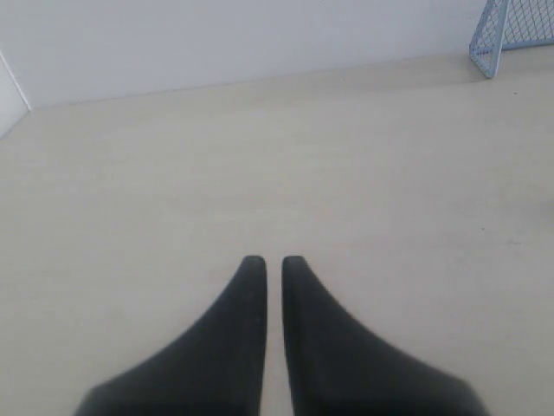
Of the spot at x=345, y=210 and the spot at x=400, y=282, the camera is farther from the spot at x=345, y=210.
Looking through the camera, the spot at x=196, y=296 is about 34.0 cm away.
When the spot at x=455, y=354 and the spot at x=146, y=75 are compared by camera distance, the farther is the spot at x=146, y=75.
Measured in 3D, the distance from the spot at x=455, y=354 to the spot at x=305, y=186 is 21.2 cm.
